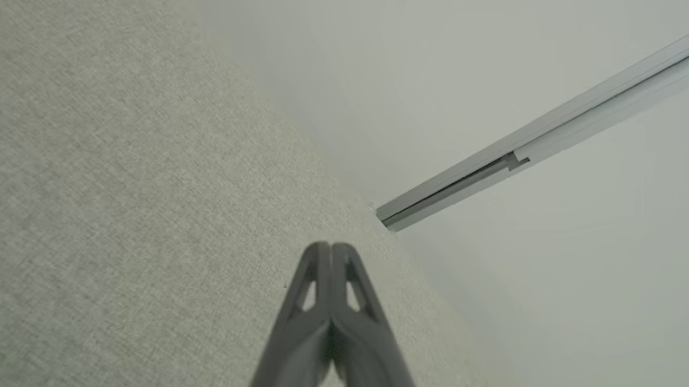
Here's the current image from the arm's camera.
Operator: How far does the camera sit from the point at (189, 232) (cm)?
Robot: 21.5 cm
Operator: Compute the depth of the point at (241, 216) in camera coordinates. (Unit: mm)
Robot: 255 mm
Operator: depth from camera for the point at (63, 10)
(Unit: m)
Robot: 0.230 m
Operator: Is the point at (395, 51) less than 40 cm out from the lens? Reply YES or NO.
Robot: NO
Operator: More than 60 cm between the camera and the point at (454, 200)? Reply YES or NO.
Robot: YES
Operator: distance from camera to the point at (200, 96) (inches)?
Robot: 11.5 in
